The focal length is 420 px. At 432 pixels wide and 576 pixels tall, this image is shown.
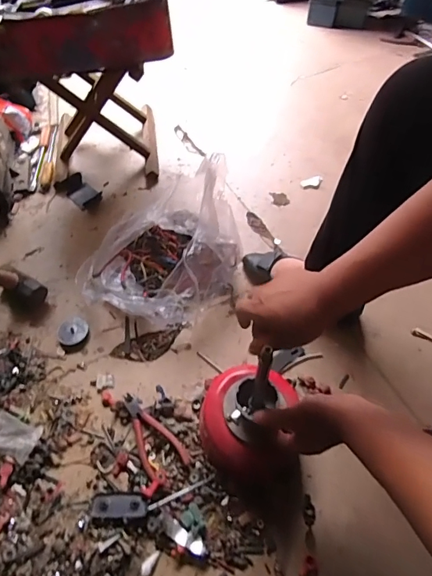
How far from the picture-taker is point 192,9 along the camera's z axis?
162.0 cm

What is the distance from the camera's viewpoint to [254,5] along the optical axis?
1583mm

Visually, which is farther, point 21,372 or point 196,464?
point 21,372

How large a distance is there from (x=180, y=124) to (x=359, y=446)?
987 millimetres

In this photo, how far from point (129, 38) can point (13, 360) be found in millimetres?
635

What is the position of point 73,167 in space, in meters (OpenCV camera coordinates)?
(-0.379, -0.322, 1.046)

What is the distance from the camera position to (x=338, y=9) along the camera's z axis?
1.43 metres

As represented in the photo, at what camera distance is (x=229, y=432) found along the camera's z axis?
2.051ft

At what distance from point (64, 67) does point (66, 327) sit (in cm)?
50.8

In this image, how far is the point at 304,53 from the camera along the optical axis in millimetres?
1361

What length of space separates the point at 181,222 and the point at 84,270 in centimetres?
21.9

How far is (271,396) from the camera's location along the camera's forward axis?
1.982 ft

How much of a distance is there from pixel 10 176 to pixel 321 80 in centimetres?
98.0

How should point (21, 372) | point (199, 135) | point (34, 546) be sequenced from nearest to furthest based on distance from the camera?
1. point (34, 546)
2. point (21, 372)
3. point (199, 135)

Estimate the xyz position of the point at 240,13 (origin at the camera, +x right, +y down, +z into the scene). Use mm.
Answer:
(99, -1123, 1566)

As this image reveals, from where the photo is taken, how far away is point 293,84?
1.28m

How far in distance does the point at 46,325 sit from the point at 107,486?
306mm

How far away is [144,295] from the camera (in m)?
0.77

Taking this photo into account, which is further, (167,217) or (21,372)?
(167,217)

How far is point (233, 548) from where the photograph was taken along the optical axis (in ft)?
2.06

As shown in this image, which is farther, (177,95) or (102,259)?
(177,95)

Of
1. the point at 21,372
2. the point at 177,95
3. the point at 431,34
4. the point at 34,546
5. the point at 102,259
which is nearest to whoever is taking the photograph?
the point at 34,546

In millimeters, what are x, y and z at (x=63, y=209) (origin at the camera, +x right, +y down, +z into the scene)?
(-370, -194, 969)
